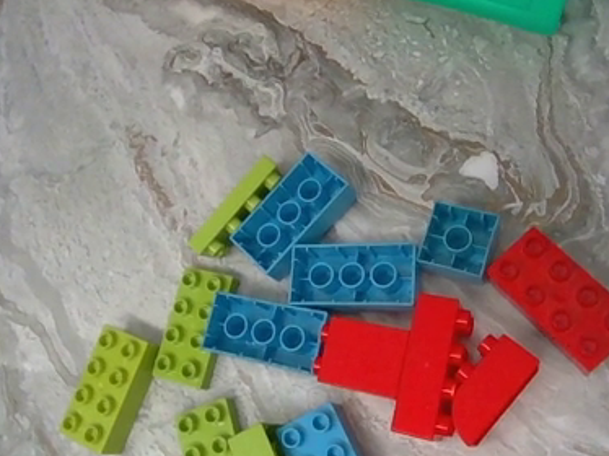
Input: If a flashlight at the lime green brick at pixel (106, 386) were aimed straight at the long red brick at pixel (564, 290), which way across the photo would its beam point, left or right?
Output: right
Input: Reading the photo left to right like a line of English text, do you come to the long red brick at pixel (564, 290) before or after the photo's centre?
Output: after
